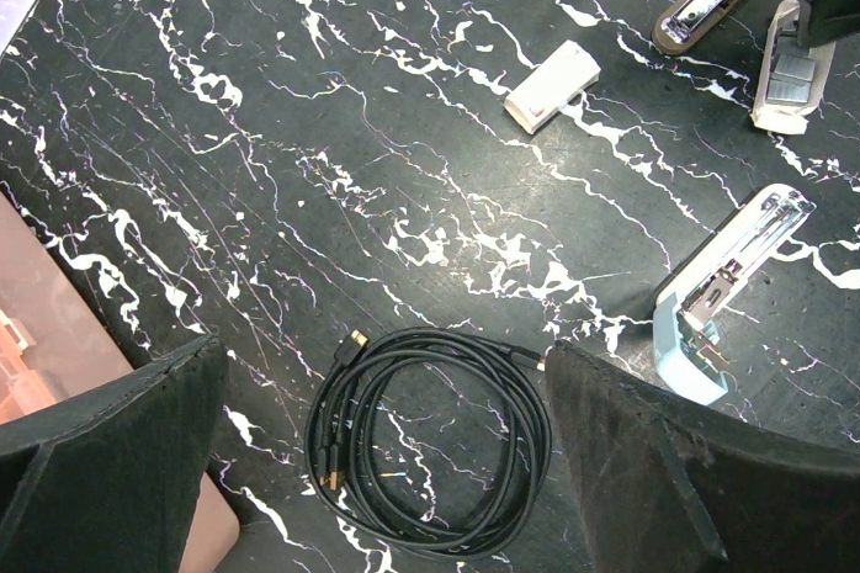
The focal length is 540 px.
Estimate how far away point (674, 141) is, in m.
0.337
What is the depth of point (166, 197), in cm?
40.8
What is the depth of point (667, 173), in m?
0.338
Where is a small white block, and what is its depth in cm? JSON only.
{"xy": [567, 73], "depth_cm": 33.2}
